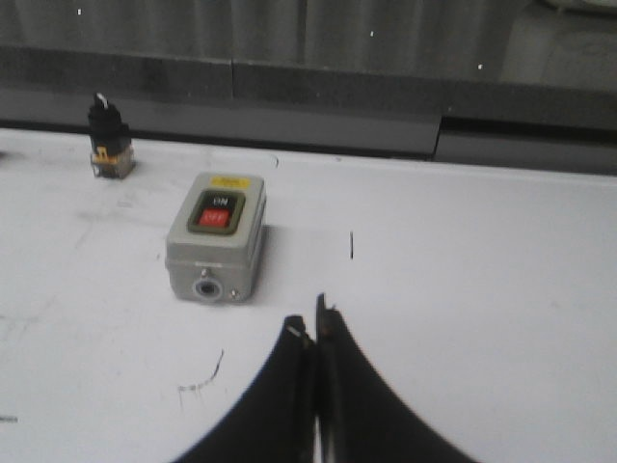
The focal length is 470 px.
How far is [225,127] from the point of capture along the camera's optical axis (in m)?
0.537

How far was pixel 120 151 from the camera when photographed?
0.458m

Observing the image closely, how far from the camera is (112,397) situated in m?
0.270

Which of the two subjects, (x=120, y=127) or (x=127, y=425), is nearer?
(x=127, y=425)

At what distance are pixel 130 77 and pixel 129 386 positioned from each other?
337 millimetres

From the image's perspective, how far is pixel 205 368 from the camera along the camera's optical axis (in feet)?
0.950

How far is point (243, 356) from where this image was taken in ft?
0.982

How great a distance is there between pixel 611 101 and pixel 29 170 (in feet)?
1.902

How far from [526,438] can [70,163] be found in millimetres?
462

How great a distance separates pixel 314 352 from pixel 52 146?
516mm

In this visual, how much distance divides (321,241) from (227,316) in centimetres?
11.4

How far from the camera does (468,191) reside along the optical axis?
0.488 metres

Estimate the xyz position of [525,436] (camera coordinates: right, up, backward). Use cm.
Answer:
(12.2, -11.9, -26.4)

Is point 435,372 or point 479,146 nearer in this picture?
point 435,372

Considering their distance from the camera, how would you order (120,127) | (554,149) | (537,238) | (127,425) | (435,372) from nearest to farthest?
(127,425)
(435,372)
(537,238)
(120,127)
(554,149)

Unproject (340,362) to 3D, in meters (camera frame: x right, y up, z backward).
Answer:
(0.006, -0.026, -0.087)

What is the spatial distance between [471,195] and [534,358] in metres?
0.207

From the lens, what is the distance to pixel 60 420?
25.7cm

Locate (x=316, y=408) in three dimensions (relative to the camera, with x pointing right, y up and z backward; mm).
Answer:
(2, -37, -95)

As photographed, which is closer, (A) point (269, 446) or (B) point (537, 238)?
(A) point (269, 446)

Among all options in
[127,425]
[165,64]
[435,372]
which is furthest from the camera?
[165,64]

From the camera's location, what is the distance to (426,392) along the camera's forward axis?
0.936 feet

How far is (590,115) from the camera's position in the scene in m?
0.482
